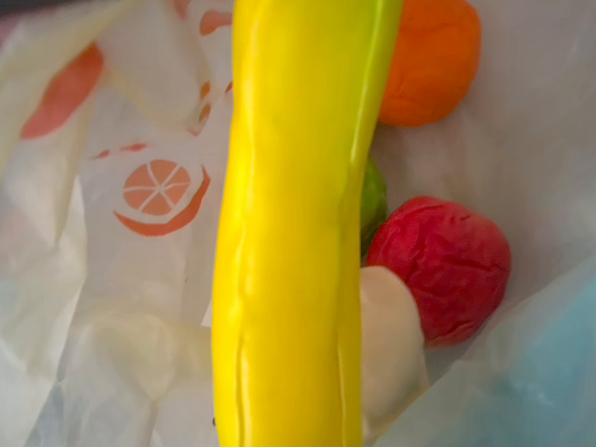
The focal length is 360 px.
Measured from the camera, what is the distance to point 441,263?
16.1 cm

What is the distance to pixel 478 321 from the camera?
0.540ft

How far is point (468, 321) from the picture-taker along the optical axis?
0.162 meters

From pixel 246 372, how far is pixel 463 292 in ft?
0.430

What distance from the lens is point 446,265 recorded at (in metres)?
0.161

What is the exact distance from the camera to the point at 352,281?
0.213 feet

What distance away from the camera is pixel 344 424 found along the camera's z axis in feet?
0.199

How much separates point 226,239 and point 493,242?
0.474ft

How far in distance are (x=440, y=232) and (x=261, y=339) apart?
128 mm

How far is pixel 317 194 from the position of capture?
0.061 metres

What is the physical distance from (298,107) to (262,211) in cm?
1.6

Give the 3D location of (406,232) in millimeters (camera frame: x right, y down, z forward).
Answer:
(51, 5, 169)

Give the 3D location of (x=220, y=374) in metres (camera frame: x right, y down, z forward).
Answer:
(-0.014, 0.026, 0.062)

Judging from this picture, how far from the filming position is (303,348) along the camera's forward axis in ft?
0.194

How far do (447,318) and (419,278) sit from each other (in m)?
0.022

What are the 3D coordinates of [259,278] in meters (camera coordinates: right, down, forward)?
(-0.007, 0.009, 0.059)

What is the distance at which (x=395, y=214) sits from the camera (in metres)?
0.178
